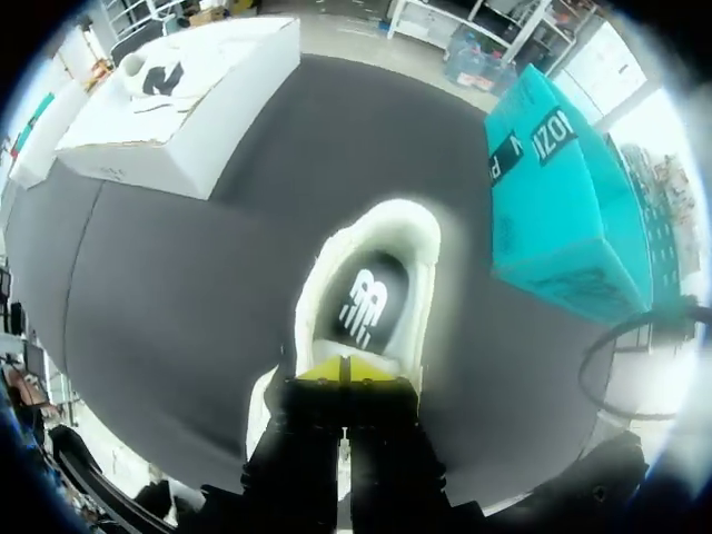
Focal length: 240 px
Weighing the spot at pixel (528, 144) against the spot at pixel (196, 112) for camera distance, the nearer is the spot at pixel (196, 112).
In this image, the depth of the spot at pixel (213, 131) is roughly 174 millimeters.
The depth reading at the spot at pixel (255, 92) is 209 millimeters.
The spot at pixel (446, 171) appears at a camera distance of 266 millimeters.
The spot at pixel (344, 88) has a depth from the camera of 273 millimeters.
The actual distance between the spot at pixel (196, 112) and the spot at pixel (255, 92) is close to 111 millimeters.
